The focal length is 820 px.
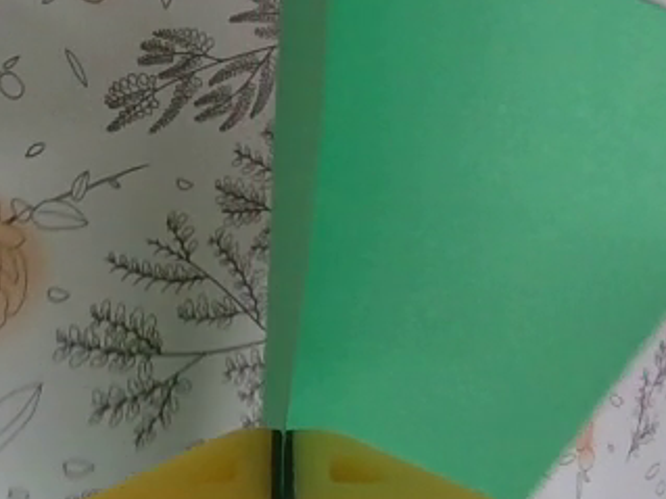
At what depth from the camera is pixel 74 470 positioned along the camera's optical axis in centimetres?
17.0

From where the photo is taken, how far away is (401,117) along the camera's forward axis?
4.05 inches

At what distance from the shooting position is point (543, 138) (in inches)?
4.24

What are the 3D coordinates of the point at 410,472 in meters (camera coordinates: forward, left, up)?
(0.081, -0.007, -0.021)

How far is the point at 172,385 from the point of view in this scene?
185 millimetres

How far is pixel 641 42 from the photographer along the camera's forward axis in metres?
0.106

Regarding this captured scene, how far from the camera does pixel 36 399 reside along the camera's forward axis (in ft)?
0.536

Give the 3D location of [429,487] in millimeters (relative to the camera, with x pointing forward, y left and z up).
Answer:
(78, -9, -22)

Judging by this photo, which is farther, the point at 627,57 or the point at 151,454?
the point at 151,454

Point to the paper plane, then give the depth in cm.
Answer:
(491,236), 11.1 cm

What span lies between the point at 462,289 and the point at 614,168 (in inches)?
1.02

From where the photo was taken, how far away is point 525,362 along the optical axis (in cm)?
12.1

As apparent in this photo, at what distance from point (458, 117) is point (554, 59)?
1.4cm

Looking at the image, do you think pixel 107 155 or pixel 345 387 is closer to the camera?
pixel 345 387

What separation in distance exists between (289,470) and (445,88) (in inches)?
1.99

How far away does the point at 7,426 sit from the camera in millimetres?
160

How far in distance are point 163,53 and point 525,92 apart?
0.318 feet
